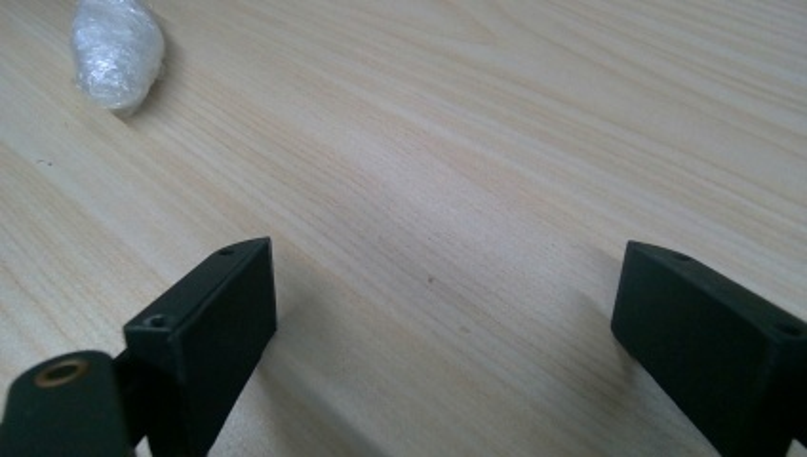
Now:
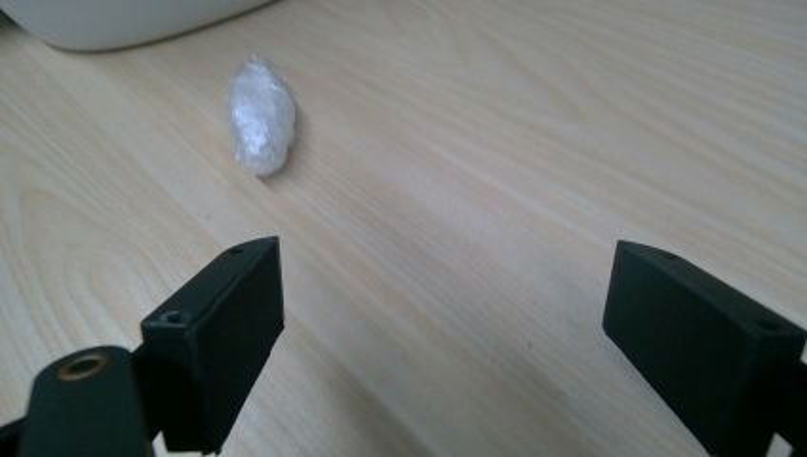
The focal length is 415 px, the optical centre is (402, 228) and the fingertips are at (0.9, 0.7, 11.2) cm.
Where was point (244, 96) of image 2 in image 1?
[90, 16]
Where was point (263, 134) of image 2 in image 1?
[112, 58]
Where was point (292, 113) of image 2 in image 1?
[158, 42]
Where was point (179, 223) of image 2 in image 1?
[13, 172]
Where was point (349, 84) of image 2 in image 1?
[234, 15]
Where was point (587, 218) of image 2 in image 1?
[507, 145]
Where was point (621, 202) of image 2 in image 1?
[545, 127]
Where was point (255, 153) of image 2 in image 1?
[101, 79]
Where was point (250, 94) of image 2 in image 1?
[98, 15]
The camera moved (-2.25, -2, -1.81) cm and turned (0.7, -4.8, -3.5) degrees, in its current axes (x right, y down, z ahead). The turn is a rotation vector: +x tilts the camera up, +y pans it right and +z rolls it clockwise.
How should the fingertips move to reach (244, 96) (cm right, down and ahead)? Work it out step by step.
Match in image 1: (90, 16)
Lens distortion: small
Without the rotation = (90, 16) rotated by (-0.7, 4.8, 3.5) degrees = (155, 17)
Parallax in x = 155 - 244 = -89 px
Pixels from centre = 155 - 402 = -247 px
Depth = (focal length * move right - pixels from centre * move ahead) / parallax = (415 * (-2.25) - (-247) * (-1.81)) / (-89) = (-933.75 - 447.07) / (-89) = -1380.82 / (-89) = 15.5 cm
Right of the camera = (x - centre x) * depth / focal length = (244 - 402) * 15.5 / 415 = -5.9 cm
Down from the camera = (y - centre y) * depth / focal length = (96 - 228) * 15.5 / 415 = -4.9 cm
From the fingertips = (right, down, depth) - fingertips = (-5.9, -4.9, 15.5) - (0.9, 0.7, 11.2) = (-6.8, -5.6, 4.3) cm
Between the fingers? no
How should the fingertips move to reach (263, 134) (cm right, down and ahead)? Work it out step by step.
Match in image 1: (112, 58)
Lens distortion: small
Without the rotation = (112, 58) rotated by (-0.7, 4.8, 3.5) degrees = (172, 57)
Parallax in x = 172 - 263 = -91 px
Pixels from centre = 172 - 402 = -230 px
Depth = (focal length * move right - pixels from centre * move ahead) / parallax = (415 * (-2.25) - (-230) * (-1.81)) / (-91) = (-933.75 - 416.3) / (-91) = -1350.05 / (-91) = 14.8 cm
Right of the camera = (x - centre x) * depth / focal length = (263 - 402) * 14.8 / 415 = -5.0 cm
Down from the camera = (y - centre y) * depth / focal length = (134 - 228) * 14.8 / 415 = -3.4 cm
From the fingertips = (right, down, depth) - fingertips = (-5.0, -3.4, 14.8) - (0.9, 0.7, 11.2) = (-5.9, -4.1, 3.6) cm
Between the fingers? no
